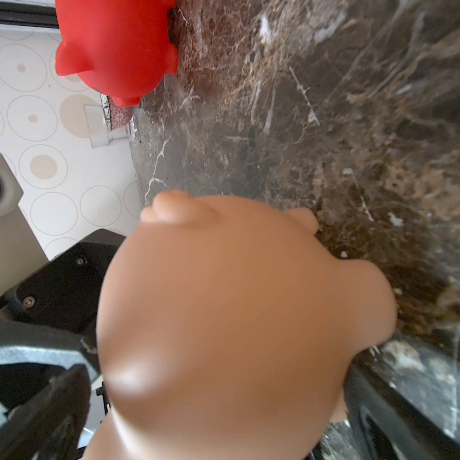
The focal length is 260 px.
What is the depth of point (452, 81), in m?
0.076
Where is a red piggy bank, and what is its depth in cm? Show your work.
Position in the image: (115, 46)
Edges: (56, 53), (177, 53)
Span in pixels = 177 - 56 = 121 px
True span: about 10.9 cm
Depth = focal length * true span / span in pixels = 260 * 10.9 / 121 = 23.4 cm
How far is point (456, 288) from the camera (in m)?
0.085
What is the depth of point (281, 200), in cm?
15.7
